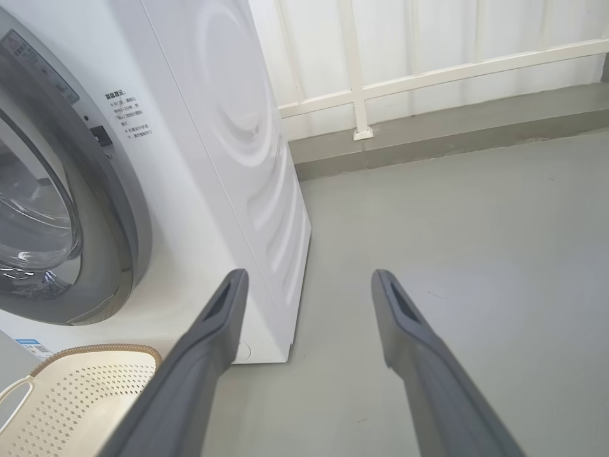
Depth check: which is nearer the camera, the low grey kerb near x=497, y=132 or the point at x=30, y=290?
The point at x=30, y=290.
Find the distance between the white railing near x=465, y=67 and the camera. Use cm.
90.3 cm.
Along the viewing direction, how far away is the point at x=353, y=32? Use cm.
85.9 cm.
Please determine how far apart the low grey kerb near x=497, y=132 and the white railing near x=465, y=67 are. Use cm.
21.5 cm.
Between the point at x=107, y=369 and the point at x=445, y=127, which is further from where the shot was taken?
The point at x=445, y=127.
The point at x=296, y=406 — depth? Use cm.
45.9 cm.
